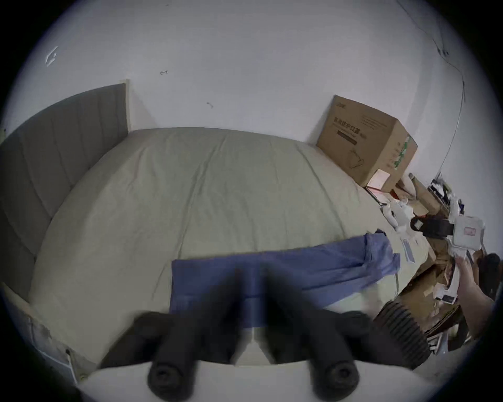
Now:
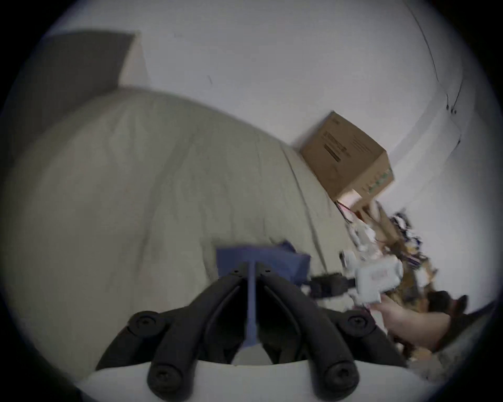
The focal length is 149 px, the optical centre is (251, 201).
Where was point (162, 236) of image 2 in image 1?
[193, 258]
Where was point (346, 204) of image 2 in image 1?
[377, 186]
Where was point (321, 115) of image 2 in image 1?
[327, 103]
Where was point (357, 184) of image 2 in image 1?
[381, 162]
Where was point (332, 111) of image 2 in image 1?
[335, 96]
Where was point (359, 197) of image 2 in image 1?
[387, 175]
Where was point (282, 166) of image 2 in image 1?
[300, 167]
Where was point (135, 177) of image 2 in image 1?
[163, 214]
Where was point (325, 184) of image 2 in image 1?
[350, 171]
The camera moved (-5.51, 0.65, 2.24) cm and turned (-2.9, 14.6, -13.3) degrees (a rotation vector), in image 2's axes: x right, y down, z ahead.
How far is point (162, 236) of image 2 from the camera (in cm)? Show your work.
Match in image 1: (193, 258)
Lens distortion: too large to triangulate
Estimated depth ≈ 20.4 cm
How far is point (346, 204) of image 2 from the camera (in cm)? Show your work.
Match in image 1: (377, 186)
Lens distortion: too large to triangulate
Estimated depth ≈ 97.7 cm
